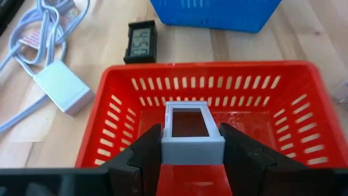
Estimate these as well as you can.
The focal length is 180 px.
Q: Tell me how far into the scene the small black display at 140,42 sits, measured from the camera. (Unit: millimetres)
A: 210 mm
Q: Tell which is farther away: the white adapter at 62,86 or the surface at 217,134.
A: the white adapter at 62,86
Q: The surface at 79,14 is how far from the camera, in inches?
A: 10.3 in
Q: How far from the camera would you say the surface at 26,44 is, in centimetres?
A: 23.1 cm
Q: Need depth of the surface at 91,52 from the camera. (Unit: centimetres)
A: 22.9 cm
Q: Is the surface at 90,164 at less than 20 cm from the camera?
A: yes
